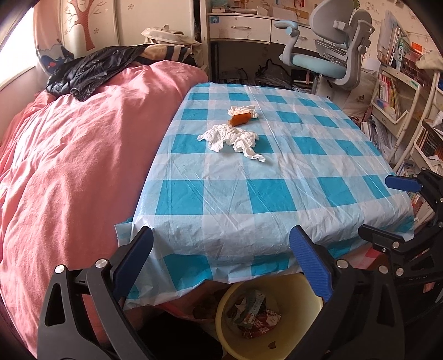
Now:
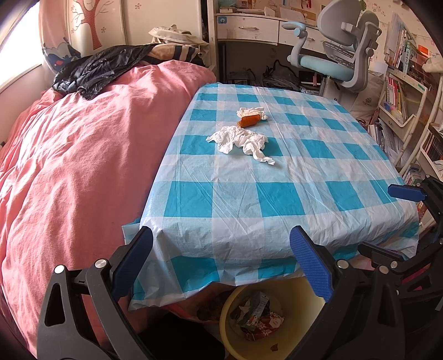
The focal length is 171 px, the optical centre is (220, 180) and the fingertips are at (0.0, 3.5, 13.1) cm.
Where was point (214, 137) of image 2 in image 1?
[205, 136]
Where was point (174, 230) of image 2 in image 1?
[166, 228]
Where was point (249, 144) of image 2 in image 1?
[239, 141]
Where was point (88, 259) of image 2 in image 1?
[81, 258]
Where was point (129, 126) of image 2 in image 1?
[121, 127]
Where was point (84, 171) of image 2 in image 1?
[77, 172]
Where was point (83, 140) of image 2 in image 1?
[76, 141]
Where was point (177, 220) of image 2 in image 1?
[168, 218]
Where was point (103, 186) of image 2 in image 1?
[96, 186]
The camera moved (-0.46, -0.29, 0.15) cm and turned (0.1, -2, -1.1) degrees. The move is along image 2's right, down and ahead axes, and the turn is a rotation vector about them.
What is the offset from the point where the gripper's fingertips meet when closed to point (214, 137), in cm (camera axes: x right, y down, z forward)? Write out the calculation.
Same point in image 1: (205, 136)
Lens distortion: small
Without the rotation = (205, 136) rotated by (-0.1, 2, 1.1) degrees = (212, 136)
Parallax in x = 212 - 214 = -2 px, too small to triangulate
Depth by eye: about 27.9 cm
Right of the camera = (x - centre x) * depth / focal length = (214 - 220) * 27.9 / 171 = -1.0 cm
Down from the camera = (y - centre y) * depth / focal length = (137 - 180) * 27.9 / 171 = -7.0 cm
Offset = (right, down, depth) - fingertips = (-1.0, -7.0, 27.9) - (0.0, 3.5, 13.1) = (-1.0, -10.5, 14.8) cm
Is that point where the fingertips would close? no
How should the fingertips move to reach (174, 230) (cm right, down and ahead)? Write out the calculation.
Same point in image 1: (166, 228)
Lens distortion: small
Without the rotation = (166, 228) rotated by (-0.1, 2, 1.1) degrees = (172, 227)
Parallax in y = 227 - 230 = -3 px, too small to triangulate
Depth by eye: about 17.5 cm
Right of the camera: about -5.0 cm
Down from the camera: about 5.5 cm
Offset = (right, down, depth) - fingertips = (-5.0, 5.5, 17.5) - (0.0, 3.5, 13.1) = (-5.0, 2.0, 4.4) cm
Is that point where the fingertips would close? no
